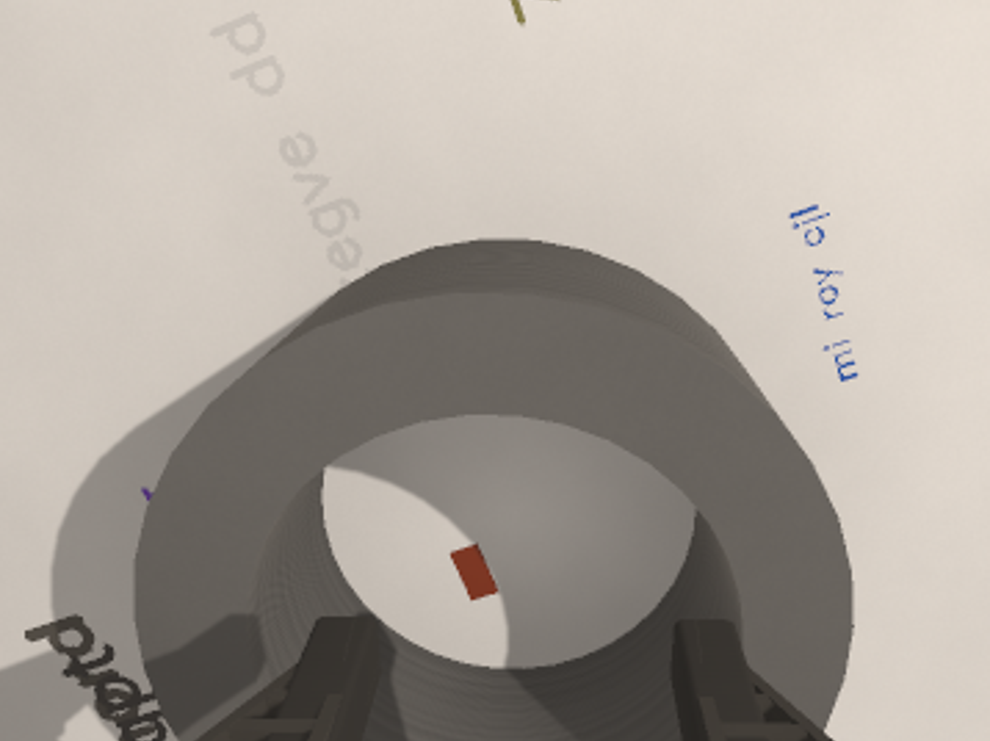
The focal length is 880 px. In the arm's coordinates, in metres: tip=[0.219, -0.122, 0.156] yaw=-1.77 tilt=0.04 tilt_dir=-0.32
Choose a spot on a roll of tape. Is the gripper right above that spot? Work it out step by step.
Roll of tape: pixel (443, 728)
Going straight down, the gripper lands at: (536, 442)
Offset right in the picture ≈ -0.018 m
Offset up in the picture ≈ -0.052 m
Picture right, in the arm's axes = (cos(yaw), sin(yaw)) = (cos(-1.77), sin(-1.77)) = (-0.198, -0.980)
Picture up, in the arm's axes = (-sin(yaw), cos(yaw)) = (0.980, -0.198)
Move = offset right · picture right + offset up · picture up = -0.018 · (-0.198, -0.980) + (-0.052) · (0.980, -0.198) = (-0.047, 0.028) m
Target = tip + move = (0.219, -0.122) + (-0.047, 0.028) = (0.172, -0.094) m
Distance to move = √((-0.047)² + 0.028²) = 0.055 m
Lined up (within 0.02 m)? 0.055 ≥ 0.02, so no
